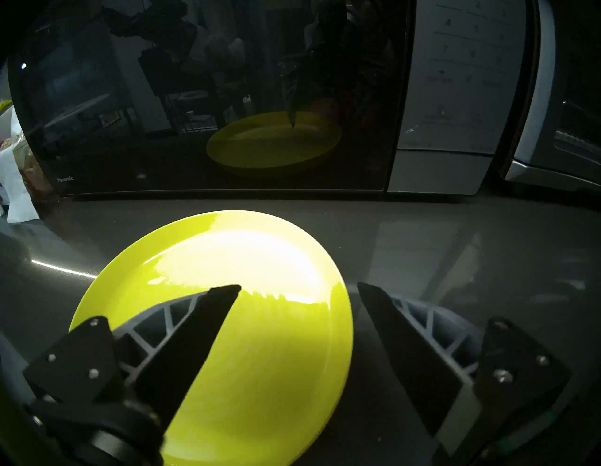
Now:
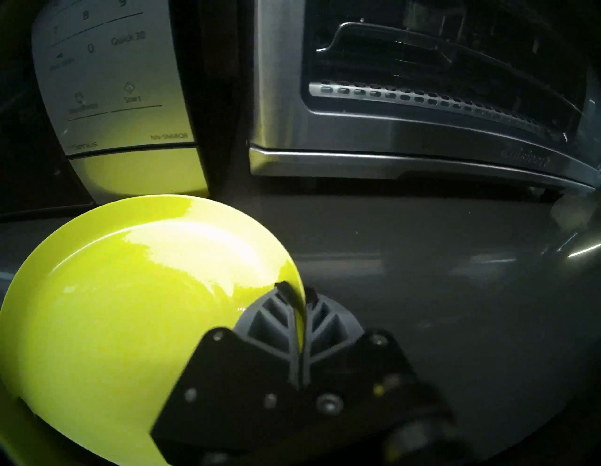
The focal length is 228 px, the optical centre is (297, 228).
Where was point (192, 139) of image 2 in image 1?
[493, 152]
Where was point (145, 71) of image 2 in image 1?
[493, 107]
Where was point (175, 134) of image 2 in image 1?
[486, 147]
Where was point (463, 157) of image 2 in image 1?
[600, 182]
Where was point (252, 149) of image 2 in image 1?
[514, 162]
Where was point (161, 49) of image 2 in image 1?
[506, 97]
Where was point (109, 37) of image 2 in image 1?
[483, 78]
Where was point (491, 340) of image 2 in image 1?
out of view
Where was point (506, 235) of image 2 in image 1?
out of view
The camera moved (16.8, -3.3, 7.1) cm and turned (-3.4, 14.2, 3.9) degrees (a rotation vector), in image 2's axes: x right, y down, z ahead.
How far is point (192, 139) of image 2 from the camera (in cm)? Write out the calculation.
In image 1: (493, 152)
Lens distortion: too large to triangulate
Depth by eye ≈ 11.8 cm
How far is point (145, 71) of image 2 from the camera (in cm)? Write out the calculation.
In image 1: (493, 107)
Lens distortion: too large to triangulate
Depth by eye ≈ 8.9 cm
